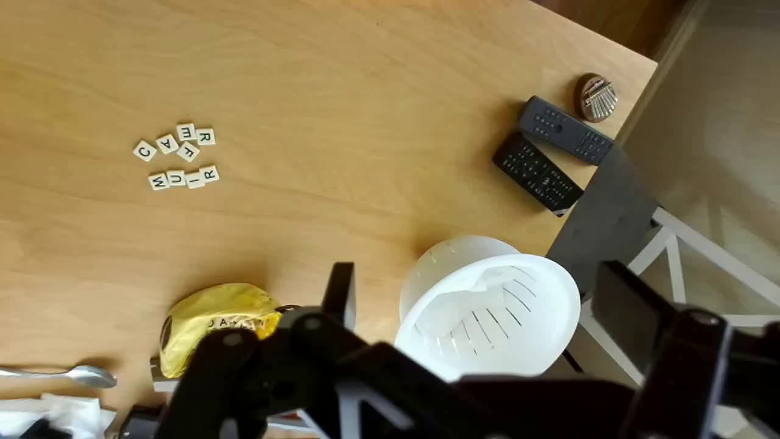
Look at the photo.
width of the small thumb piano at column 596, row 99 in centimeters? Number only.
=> 5.8
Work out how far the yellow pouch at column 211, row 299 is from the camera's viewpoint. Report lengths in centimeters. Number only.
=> 60.9
